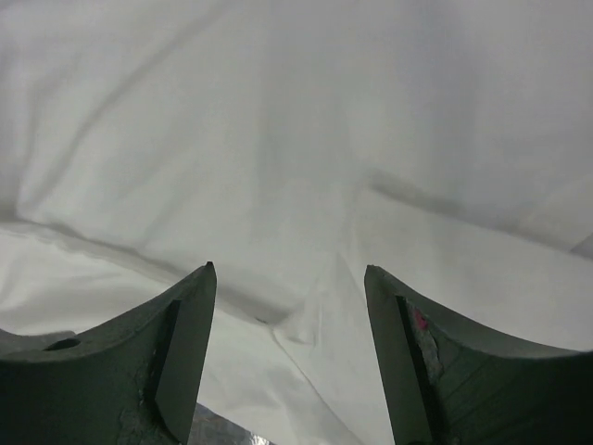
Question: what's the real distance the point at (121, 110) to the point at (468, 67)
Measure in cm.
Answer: 23.6 cm

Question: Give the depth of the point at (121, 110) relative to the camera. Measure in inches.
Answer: 10.6 in

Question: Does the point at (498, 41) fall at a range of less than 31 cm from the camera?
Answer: yes

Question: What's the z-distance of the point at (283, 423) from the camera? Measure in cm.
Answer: 26.3 cm

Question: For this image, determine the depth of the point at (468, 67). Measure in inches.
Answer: 7.7 in

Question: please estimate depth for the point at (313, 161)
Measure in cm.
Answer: 22.9 cm

